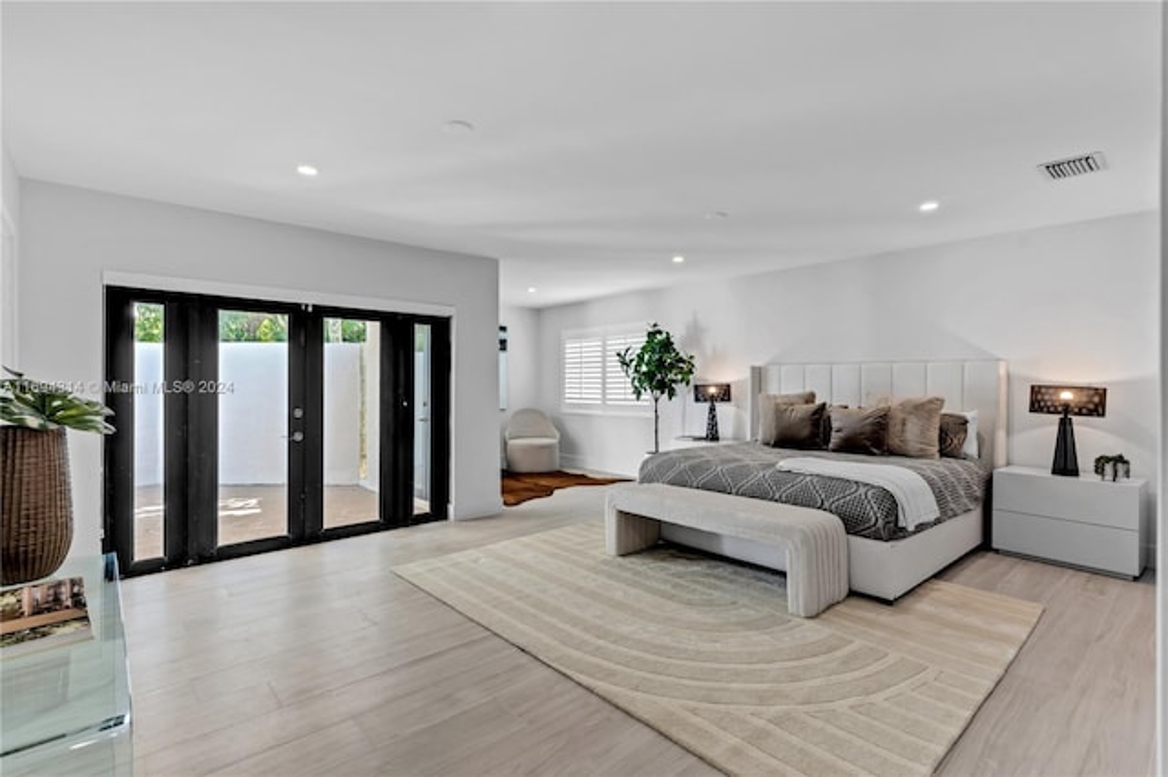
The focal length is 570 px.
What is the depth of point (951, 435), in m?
4.707
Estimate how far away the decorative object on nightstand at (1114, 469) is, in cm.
409.0
